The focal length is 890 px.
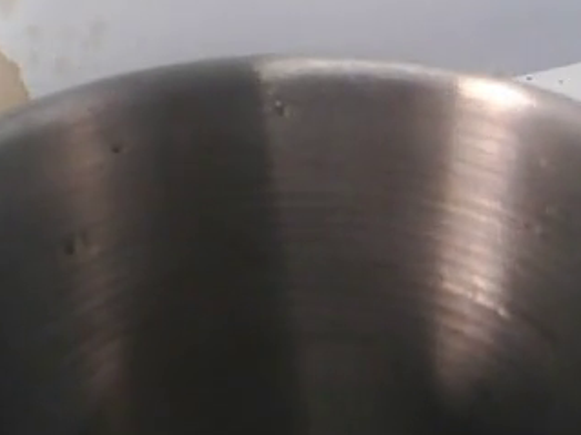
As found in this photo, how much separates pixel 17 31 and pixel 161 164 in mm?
239

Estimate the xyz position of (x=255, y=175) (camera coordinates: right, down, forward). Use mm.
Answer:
(-5, -6, 120)

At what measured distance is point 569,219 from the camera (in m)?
0.11

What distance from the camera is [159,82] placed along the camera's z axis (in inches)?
4.36

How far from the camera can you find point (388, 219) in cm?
12.2

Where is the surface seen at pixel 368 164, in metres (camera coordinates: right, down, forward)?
(0.010, -0.007, 0.120)

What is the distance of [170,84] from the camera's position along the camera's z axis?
11.2 centimetres

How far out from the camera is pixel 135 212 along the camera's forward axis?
115 millimetres

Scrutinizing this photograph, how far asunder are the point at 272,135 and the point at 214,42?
25.9 cm

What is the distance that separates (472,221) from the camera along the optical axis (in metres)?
0.12

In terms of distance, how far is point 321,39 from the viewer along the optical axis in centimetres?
39.1

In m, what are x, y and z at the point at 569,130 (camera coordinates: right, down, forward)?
(0.033, -0.010, 0.106)

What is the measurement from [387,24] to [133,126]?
0.31 meters

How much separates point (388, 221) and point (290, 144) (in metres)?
0.02

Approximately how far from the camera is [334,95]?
0.382ft

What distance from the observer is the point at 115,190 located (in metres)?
0.11

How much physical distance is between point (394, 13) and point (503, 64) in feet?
0.25
